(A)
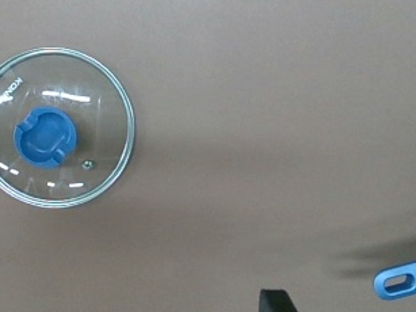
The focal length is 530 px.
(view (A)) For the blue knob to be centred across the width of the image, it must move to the right.
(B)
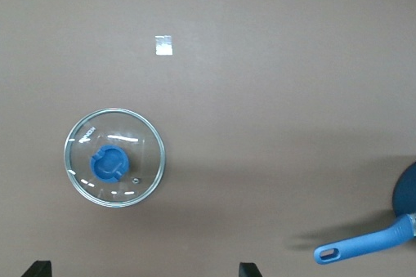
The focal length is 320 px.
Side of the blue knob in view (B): left.
